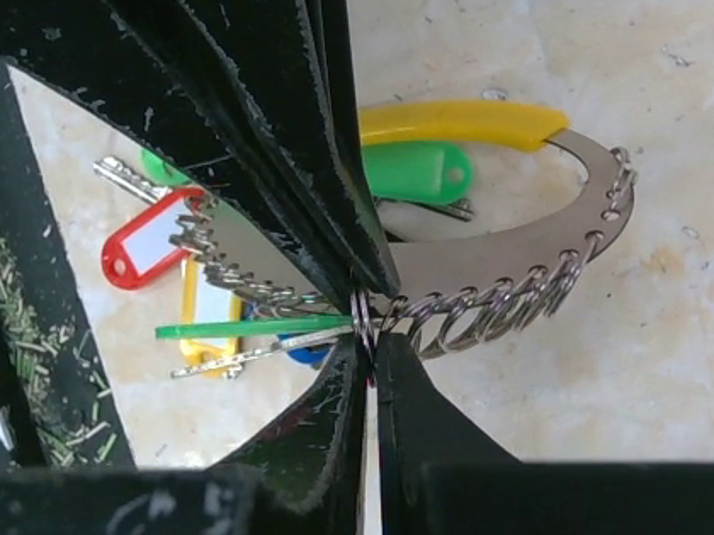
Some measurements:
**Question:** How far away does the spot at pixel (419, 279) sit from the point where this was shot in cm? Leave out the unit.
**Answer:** 17.0

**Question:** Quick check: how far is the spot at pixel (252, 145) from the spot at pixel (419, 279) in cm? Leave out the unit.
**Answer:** 7.1

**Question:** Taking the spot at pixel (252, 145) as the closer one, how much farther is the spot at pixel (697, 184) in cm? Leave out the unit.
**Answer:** 11.7

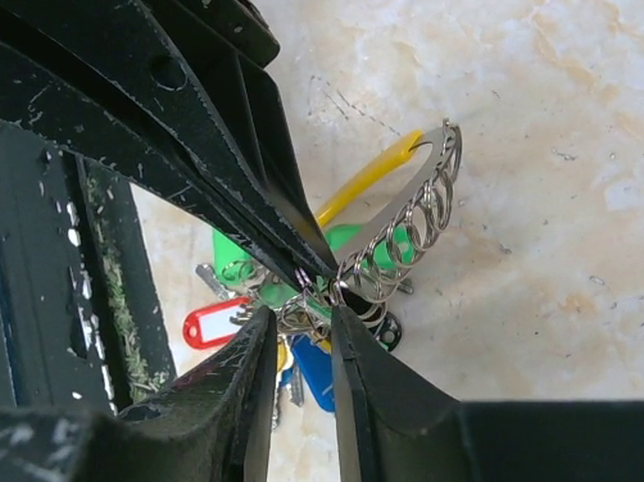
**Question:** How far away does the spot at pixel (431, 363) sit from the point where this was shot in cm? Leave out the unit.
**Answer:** 24.5

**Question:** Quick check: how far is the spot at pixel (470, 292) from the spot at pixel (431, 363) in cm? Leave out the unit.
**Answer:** 3.9

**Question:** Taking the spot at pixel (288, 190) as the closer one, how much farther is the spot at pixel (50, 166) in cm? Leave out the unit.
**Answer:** 14.6

